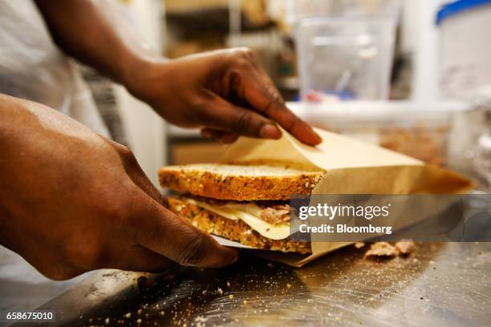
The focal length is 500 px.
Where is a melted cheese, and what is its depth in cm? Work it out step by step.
Position in the image: (246, 217)
Opposite edges: (181, 199), (289, 233)
Span in the image = √((289 - 181)² + (233 - 199)²) = 113 px
True span ≈ 7.7 cm
Depth = focal length · true span / span in the image = 500 · 7.7 / 113 = 34.1 cm
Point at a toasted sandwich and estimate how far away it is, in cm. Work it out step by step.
Position in the image: (241, 200)
Opposite edges: (162, 186), (289, 210)
Span in the image = √((289 - 162)² + (210 - 186)²) = 129 px
True span ≈ 9.0 cm
Depth = focal length · true span / span in the image = 500 · 9.0 / 129 = 34.9 cm
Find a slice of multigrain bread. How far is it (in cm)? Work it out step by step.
Position in the image: (239, 181)
Opposite edges: (159, 178), (316, 183)
Span in the image = √((316 - 159)² + (183 - 178)²) = 157 px
True span ≈ 11.0 cm
Depth = focal length · true span / span in the image = 500 · 11.0 / 157 = 35.0 cm
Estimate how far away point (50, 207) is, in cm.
25.1
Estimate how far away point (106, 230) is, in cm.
26.1
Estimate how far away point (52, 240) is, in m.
0.255
